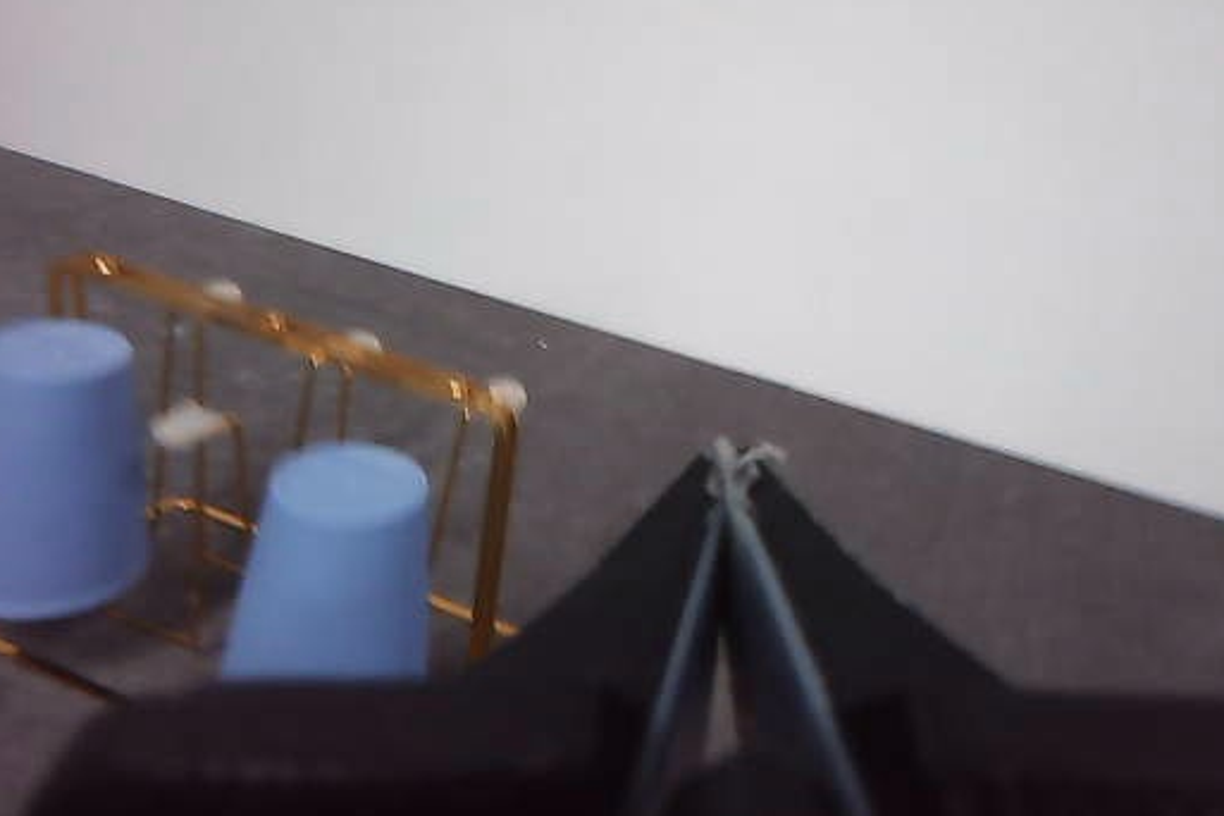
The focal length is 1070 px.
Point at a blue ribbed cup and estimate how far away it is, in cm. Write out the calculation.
Position in the image: (53, 538)
Opposite edges: (52, 320), (52, 616)
Apparent size = 616 - 320 = 296 px
Real size ≈ 12.4 cm
Depth = focal length * real size / apparent size = 1070 * 12.4 / 296 = 44.8 cm
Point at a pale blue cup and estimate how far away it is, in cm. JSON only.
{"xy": [332, 590], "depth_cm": 39.1}
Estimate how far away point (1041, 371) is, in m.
0.822
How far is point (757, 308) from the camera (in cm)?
86.6
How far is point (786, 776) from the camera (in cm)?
9.1
